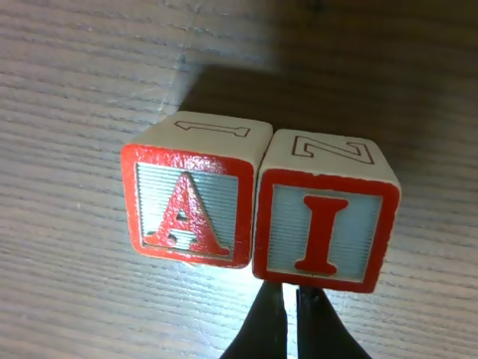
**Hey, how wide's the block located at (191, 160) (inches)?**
approximately 1.2 inches

